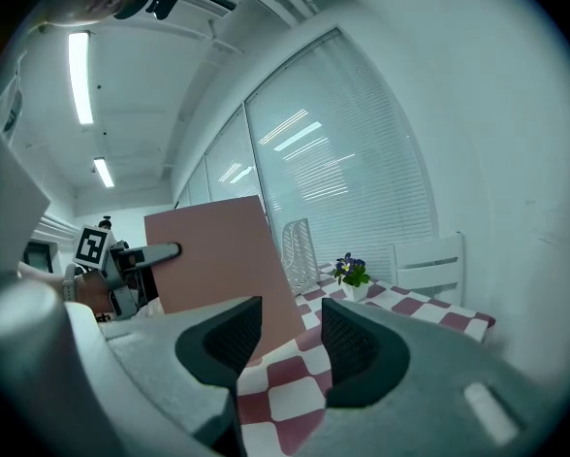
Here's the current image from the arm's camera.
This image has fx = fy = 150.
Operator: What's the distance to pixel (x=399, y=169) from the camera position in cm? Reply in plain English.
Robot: Looks like 56.5 cm.
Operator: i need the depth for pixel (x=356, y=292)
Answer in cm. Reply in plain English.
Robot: I'd say 40.8 cm.
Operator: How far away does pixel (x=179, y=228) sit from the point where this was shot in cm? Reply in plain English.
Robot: Close to 23.5 cm.
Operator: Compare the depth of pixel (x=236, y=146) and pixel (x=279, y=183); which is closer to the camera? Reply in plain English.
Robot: The closer one is pixel (x=279, y=183).
